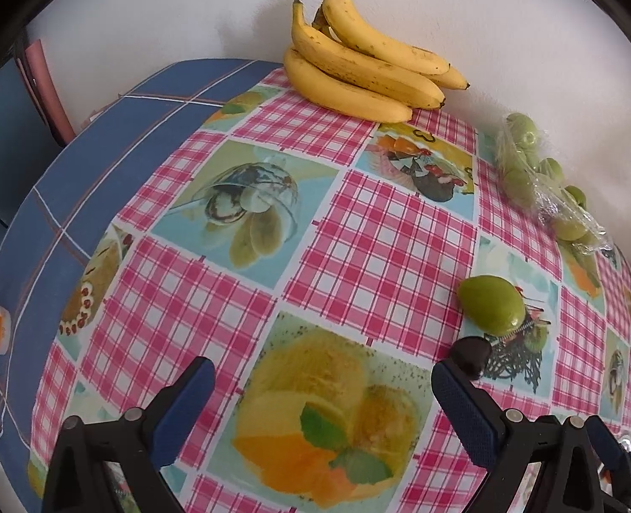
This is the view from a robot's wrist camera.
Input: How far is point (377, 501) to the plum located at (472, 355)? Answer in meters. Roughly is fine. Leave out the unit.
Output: 0.11
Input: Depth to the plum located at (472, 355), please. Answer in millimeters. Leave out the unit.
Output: 129
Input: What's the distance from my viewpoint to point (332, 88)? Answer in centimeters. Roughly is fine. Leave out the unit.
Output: 24
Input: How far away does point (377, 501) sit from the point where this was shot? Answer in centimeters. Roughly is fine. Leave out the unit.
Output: 10
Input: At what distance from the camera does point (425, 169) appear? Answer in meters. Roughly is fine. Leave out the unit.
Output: 0.22
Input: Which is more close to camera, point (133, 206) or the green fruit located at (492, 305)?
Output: green fruit located at (492, 305)
